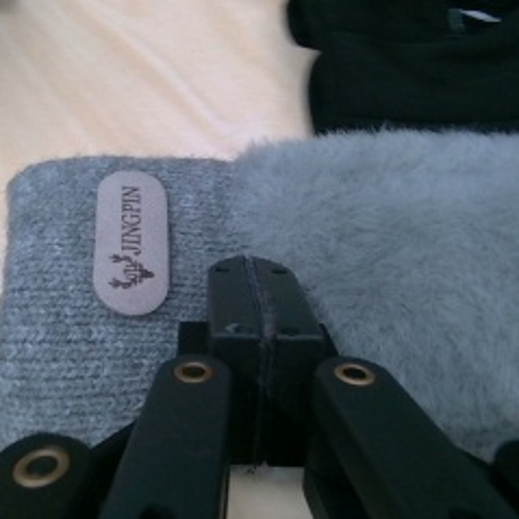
<question>Edge to edge, how wide is the label reading JINGPIN, in cm?</question>
<answer>2.1 cm</answer>
<question>Give the depth of the label reading JINGPIN relative to the camera. Answer in cm.</question>
<answer>12.3 cm</answer>
<question>Determine the distance from the mitten at (433, 283) to the label reading JINGPIN at (131, 242). Answer in cm.</question>
<answer>7.4 cm</answer>
